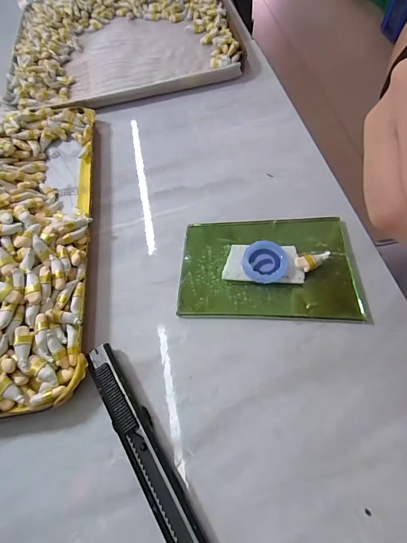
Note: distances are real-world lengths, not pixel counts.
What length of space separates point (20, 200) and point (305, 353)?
21.2cm

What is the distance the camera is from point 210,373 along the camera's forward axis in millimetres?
180

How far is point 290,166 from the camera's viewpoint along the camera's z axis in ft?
0.787

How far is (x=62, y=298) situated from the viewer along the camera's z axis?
0.608 feet

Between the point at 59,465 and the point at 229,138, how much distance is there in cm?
24.6

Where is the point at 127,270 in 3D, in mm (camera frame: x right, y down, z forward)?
(-52, -2, 209)

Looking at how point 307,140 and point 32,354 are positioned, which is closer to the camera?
point 32,354

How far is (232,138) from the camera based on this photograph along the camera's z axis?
0.256m

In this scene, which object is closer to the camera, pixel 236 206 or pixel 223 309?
pixel 223 309

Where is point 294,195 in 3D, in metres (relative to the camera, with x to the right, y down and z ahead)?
(0.064, -0.056, 0.228)

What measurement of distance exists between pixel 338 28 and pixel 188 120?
172.4 centimetres

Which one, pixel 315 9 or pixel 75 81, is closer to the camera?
pixel 75 81

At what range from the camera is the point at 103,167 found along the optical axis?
251 mm

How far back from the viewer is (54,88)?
290mm

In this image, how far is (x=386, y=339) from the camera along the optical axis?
0.182 meters

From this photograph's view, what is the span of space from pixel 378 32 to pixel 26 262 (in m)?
1.944

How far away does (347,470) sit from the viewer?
0.160 metres

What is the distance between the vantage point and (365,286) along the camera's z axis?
0.196m

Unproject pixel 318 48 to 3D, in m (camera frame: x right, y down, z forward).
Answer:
(0.539, -1.063, 1.443)

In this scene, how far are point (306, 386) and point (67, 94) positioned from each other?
0.321 meters

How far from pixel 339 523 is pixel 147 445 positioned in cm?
8.9

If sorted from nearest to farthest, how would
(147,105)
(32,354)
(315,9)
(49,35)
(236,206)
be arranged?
1. (32,354)
2. (236,206)
3. (147,105)
4. (49,35)
5. (315,9)

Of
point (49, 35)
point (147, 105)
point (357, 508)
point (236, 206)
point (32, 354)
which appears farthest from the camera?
point (49, 35)
